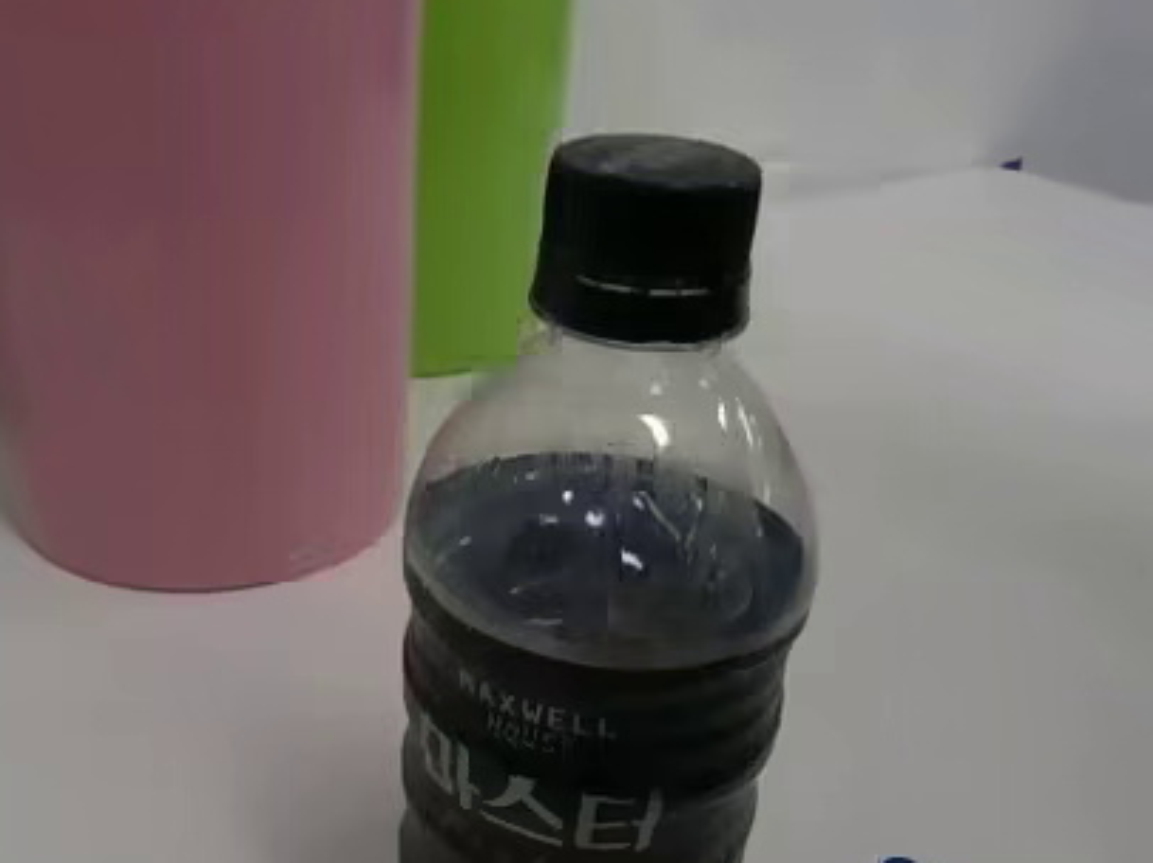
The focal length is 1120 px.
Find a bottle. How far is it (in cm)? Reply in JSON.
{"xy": [600, 640], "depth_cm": 16.2}
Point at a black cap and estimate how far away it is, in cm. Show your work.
Location: (648, 231)
Opposite edges: (542, 228), (751, 251)
Size in the image = sqrt((751 - 542)**2 + (251 - 228)**2) = 210 px
Actual size ~ 2.9 cm
Distance = focal length * actual size / size in the image = 1120 * 2.9 / 210 = 15.5 cm
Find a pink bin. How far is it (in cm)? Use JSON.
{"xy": [174, 188], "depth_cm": 30.8}
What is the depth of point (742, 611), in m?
0.16
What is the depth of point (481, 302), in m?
0.53
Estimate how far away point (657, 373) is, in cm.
15.8
